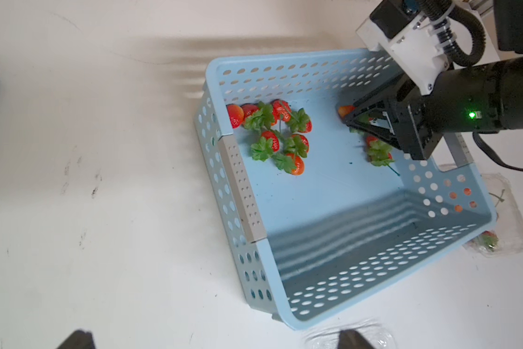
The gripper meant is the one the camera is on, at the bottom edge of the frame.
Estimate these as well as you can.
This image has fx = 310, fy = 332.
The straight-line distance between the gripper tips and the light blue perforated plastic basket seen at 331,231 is 289 mm.
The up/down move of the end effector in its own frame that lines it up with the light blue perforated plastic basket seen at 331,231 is 132 mm down.
